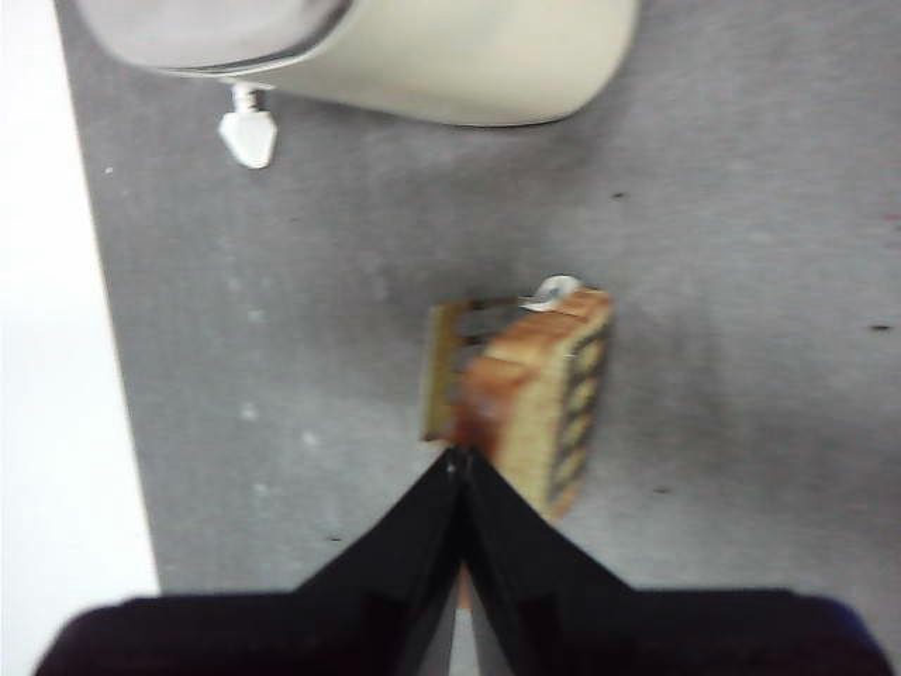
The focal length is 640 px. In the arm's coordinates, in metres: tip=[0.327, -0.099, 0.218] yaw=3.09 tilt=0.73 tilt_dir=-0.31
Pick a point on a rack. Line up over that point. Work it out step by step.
Rack: pixel (451, 369)
Spot straight below the gripper: (759, 334)
Error right in the image ≈ -0.130 m
Error up in the image ≈ -0.025 m
Image right, in the arm's axes = (cos(yaw), sin(yaw)) = (cos(3.09), sin(3.09)) = (-0.999, 0.052)
Image up, in the arm's axes = (-sin(yaw), cos(yaw)) = (-0.052, -0.999)
Move = error right · image right + error up · image up = -0.130 · (-0.999, 0.052) + (-0.025) · (-0.052, -0.999) = (0.131, 0.018) m
Goal = tip + move = (0.327, -0.099) + (0.131, 0.018) = (0.458, -0.081) m
Distance to move = √(0.131² + 0.018²) = 0.132 m
Lined up to begin with (within 0.02 m)? 0.132 ≥ 0.02, so no
